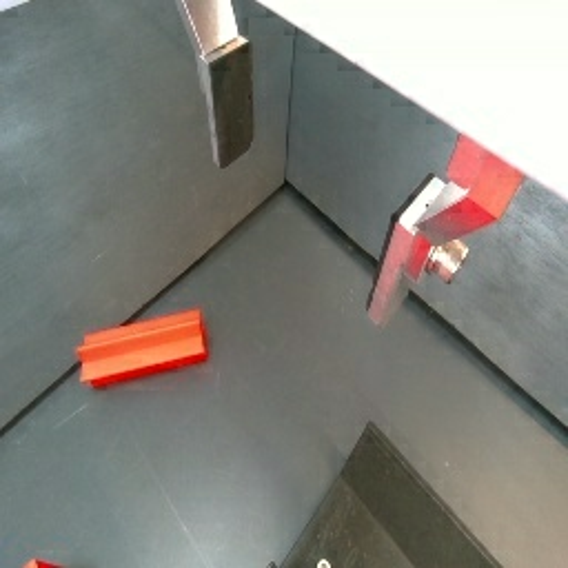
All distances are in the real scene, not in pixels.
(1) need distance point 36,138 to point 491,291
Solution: approx. 0.397 m
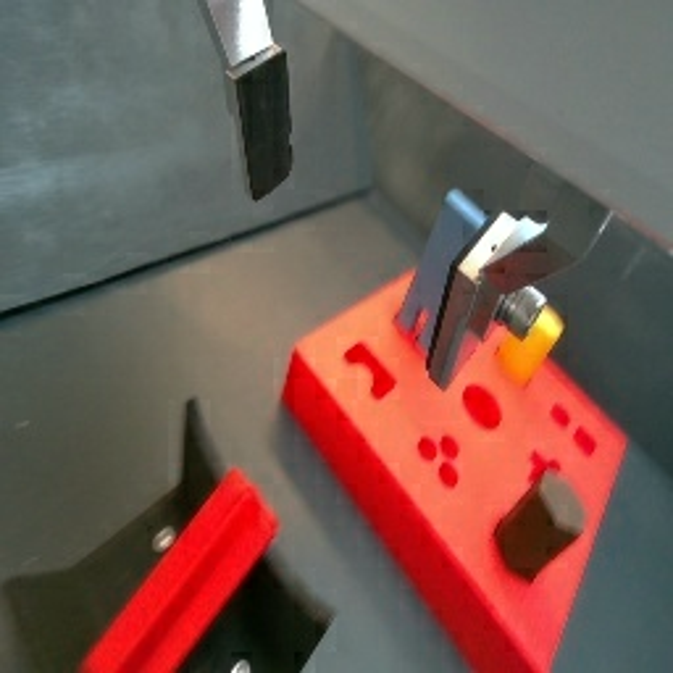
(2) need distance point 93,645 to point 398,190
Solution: approx. 0.520 m
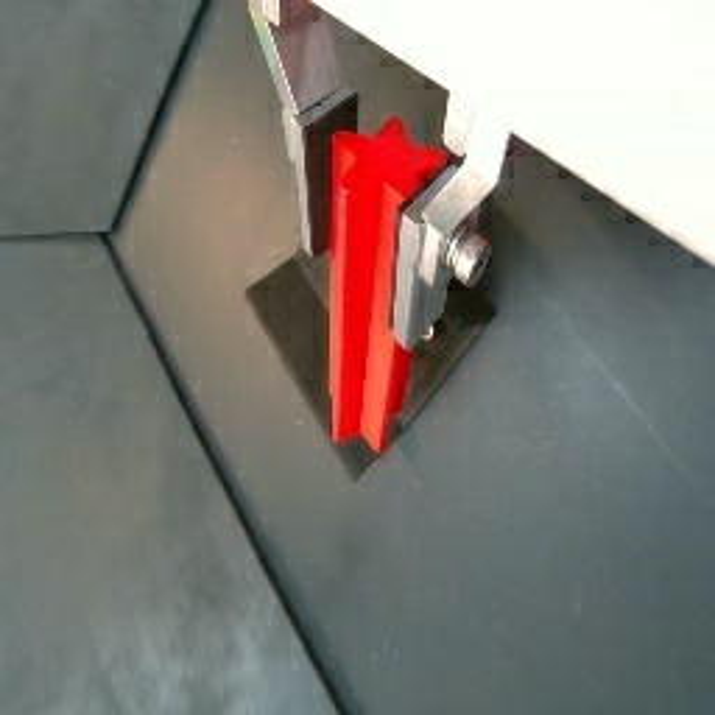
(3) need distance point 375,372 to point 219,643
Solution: approx. 0.240 m
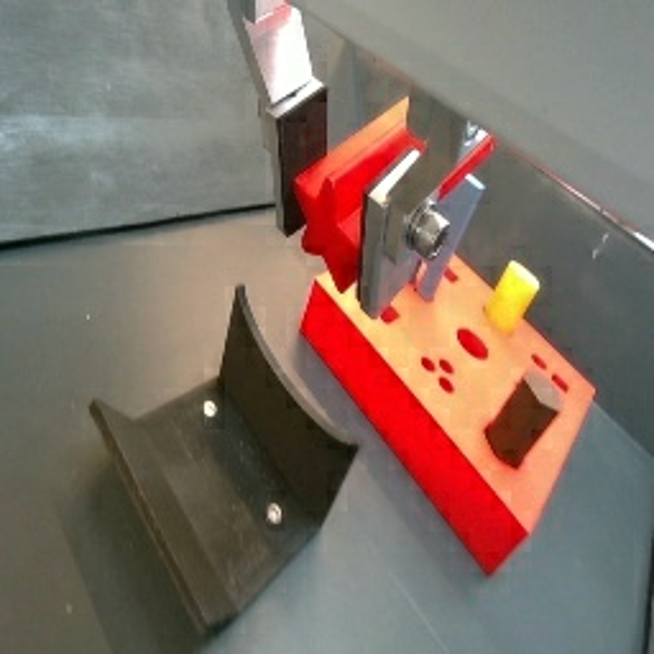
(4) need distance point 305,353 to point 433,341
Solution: approx. 0.121 m
